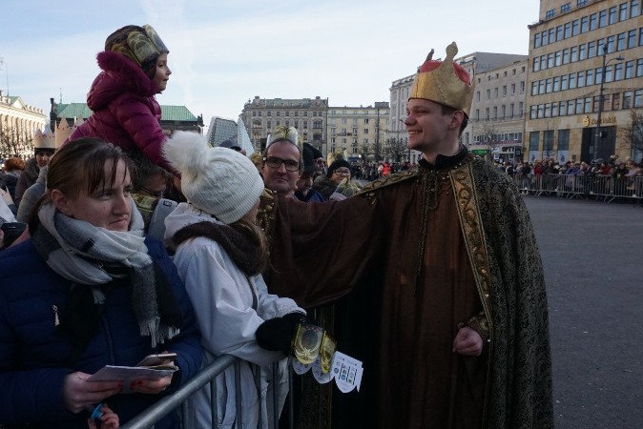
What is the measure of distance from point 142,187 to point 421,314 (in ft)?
5.48

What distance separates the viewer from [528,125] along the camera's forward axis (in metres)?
67.6

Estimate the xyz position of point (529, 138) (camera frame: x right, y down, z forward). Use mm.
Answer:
(24739, -8980, 68004)

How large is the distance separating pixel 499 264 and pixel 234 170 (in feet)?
4.33

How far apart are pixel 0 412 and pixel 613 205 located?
2529 cm

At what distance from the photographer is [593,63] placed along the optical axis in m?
58.5

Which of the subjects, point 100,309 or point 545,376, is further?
point 545,376

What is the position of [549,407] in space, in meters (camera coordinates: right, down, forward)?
(1.12, 0.95, 2.77)

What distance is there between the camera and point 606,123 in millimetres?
56715

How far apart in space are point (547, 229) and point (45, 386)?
15.5 meters

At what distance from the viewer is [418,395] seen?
2.69 metres

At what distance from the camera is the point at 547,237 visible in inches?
539

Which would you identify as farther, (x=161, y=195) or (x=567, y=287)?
(x=567, y=287)

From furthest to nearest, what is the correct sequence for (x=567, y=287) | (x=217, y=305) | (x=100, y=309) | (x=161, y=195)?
(x=567, y=287) > (x=161, y=195) > (x=217, y=305) > (x=100, y=309)

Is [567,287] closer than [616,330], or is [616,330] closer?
[616,330]

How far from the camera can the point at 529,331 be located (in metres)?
2.64

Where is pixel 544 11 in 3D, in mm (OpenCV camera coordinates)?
(25660, -23367, 66609)

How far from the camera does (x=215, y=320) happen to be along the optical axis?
209cm

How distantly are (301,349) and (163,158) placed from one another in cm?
133

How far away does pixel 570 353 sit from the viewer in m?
5.56

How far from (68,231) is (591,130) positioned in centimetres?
6357

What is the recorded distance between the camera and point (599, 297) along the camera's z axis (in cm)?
771

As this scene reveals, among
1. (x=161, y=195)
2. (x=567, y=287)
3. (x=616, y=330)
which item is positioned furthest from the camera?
(x=567, y=287)
